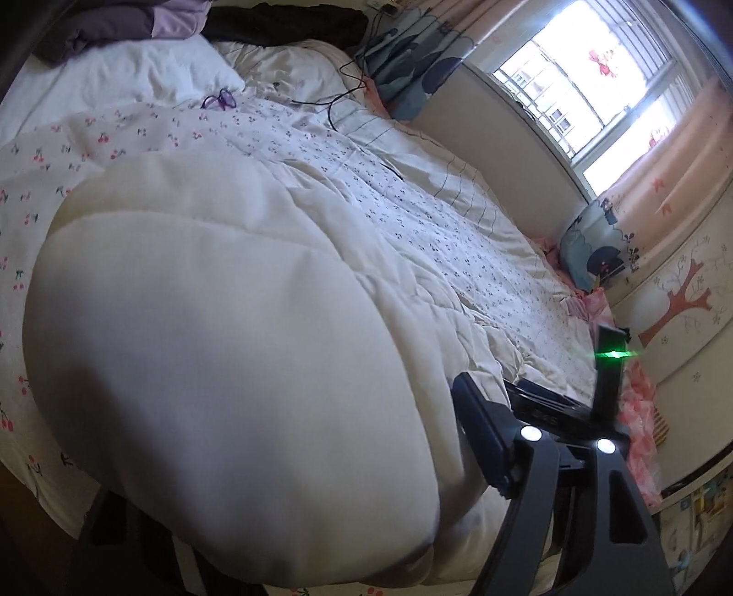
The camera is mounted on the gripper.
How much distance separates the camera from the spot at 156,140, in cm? 19.5 cm
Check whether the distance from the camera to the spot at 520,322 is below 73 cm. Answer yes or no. yes
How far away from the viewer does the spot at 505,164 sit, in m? 1.014 m
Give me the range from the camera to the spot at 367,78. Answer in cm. 77.3 cm
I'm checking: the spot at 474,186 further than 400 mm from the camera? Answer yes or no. yes
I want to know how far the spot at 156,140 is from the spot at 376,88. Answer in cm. 93.3 cm
